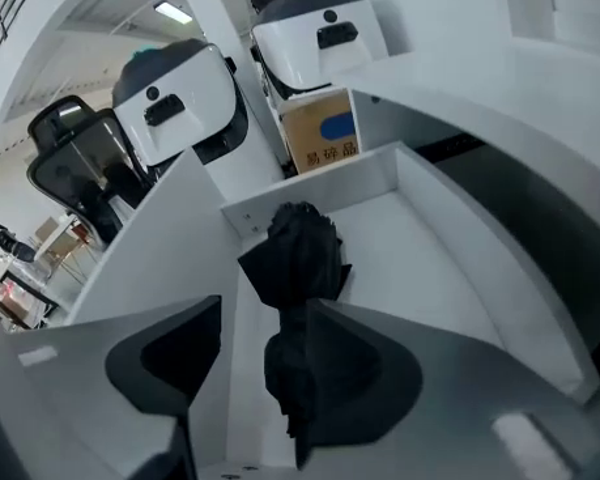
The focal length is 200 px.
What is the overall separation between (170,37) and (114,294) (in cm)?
429.1

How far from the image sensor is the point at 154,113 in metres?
0.513

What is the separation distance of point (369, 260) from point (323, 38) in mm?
790

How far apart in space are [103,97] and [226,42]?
3903 mm

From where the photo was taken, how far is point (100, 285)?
4.16 inches

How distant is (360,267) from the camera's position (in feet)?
0.829

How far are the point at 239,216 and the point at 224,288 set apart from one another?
0.402ft

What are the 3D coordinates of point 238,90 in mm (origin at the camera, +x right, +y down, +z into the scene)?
(-250, -640, 672)

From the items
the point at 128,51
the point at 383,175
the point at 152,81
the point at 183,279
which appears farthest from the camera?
the point at 128,51

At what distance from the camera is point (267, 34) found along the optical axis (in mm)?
521

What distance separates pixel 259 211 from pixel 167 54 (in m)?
0.715

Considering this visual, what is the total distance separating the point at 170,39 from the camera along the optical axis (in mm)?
1850

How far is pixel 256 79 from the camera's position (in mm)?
1020

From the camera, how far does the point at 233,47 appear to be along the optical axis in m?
0.870

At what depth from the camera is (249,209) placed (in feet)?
1.014

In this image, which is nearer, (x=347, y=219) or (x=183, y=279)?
(x=183, y=279)

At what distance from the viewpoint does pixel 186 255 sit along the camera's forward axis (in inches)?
7.90

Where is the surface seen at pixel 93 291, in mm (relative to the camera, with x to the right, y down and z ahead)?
(-153, 47, 103)

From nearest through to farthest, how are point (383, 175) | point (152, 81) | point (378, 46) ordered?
point (383, 175)
point (152, 81)
point (378, 46)

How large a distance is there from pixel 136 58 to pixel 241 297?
0.879m

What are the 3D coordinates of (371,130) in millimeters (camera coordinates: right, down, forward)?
(112, -159, 263)

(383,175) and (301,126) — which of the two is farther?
(301,126)

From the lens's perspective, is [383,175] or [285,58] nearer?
[383,175]
